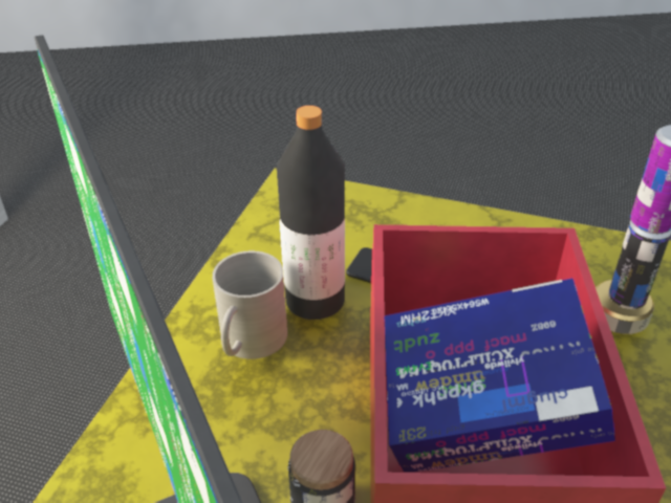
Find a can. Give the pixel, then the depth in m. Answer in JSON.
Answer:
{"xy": [637, 267], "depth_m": 0.961}

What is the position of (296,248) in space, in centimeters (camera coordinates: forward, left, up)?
(97.5, 5.2, 0.3)

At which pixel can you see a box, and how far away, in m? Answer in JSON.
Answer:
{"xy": [494, 378], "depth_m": 0.711}

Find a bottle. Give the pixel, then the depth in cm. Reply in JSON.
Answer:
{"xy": [312, 219], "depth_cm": 93.7}

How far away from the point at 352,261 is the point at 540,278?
0.30 meters

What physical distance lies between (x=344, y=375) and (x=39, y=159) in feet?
6.58

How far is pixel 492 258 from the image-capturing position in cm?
95.9

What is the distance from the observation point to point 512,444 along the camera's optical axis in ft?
2.28

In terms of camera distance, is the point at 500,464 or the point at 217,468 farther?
the point at 500,464

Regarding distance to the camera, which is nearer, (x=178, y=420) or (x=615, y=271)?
(x=178, y=420)

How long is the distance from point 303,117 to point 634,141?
7.074 ft

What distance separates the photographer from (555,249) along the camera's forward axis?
0.95 m

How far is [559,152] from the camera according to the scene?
2630 millimetres

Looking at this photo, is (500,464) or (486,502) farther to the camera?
(500,464)

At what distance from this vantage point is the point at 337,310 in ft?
3.48

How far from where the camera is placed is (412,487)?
655 mm

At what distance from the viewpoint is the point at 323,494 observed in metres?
0.74

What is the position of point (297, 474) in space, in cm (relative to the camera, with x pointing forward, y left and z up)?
(74.0, 3.9, -22.5)

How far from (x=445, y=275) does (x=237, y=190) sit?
1.57 meters

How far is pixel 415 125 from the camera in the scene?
278.4cm
